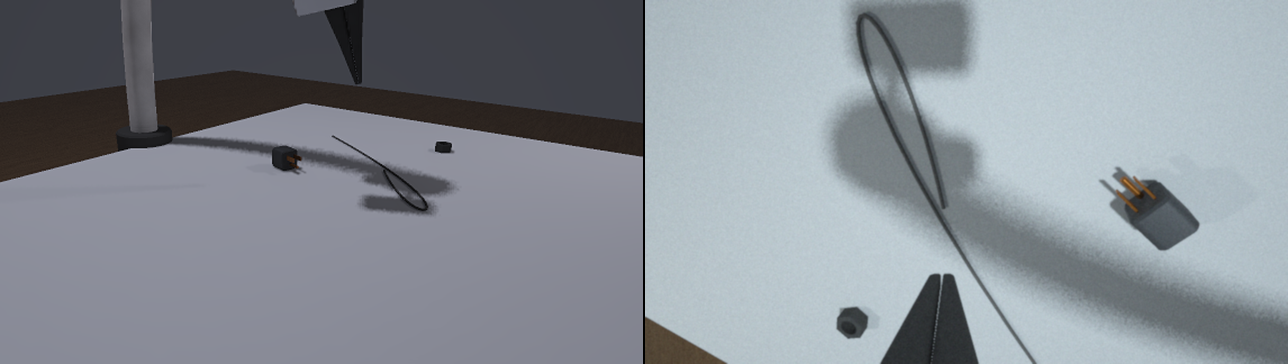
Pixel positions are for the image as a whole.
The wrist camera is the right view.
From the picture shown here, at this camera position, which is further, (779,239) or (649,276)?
(649,276)

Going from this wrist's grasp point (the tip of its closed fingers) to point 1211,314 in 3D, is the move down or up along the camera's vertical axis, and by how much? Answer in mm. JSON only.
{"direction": "down", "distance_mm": 61}

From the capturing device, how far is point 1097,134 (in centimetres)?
21.8

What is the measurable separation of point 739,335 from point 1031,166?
394mm

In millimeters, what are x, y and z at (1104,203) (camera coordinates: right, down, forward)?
(95, 15, 233)

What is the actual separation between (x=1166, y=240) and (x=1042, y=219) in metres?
0.08

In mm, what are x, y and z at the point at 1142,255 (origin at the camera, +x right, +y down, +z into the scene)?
(125, 52, 239)

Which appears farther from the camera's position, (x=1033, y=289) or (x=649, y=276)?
(x=649, y=276)

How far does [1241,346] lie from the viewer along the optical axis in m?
0.25

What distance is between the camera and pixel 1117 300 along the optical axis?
0.26 m

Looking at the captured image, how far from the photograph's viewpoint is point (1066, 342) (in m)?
0.28

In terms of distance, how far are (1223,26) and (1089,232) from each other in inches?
5.65

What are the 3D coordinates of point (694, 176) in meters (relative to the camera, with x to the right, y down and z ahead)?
(-0.257, -0.005, 0.318)

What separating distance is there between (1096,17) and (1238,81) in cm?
8.7

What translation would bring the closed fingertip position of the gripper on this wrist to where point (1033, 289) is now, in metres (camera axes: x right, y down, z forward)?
(0.062, 0.051, 0.150)

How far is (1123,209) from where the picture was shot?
23.1 centimetres

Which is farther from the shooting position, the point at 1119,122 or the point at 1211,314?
the point at 1211,314

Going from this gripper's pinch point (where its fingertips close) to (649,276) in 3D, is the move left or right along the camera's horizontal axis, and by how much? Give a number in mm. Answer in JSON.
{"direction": "left", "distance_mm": 360}

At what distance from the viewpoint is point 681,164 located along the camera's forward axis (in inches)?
12.43

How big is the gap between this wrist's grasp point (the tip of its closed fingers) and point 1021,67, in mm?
149

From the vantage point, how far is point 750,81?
0.872ft

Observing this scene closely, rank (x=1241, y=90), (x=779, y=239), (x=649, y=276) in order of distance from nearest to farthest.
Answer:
(x=1241, y=90) → (x=779, y=239) → (x=649, y=276)

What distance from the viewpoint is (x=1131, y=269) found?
9.66 inches

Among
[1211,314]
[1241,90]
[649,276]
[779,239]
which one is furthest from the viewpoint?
[649,276]

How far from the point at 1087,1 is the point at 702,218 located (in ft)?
1.27

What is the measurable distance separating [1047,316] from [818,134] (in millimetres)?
237

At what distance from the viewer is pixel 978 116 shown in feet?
0.76
